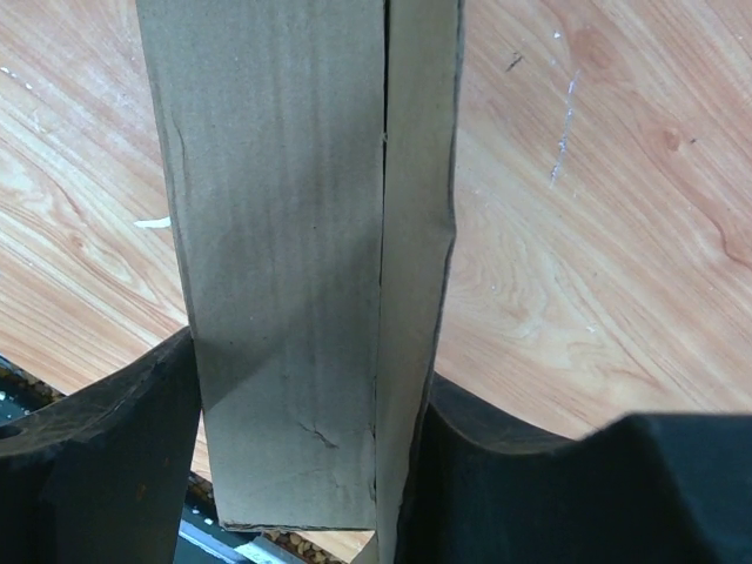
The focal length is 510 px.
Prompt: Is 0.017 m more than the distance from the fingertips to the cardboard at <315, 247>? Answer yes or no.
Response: no

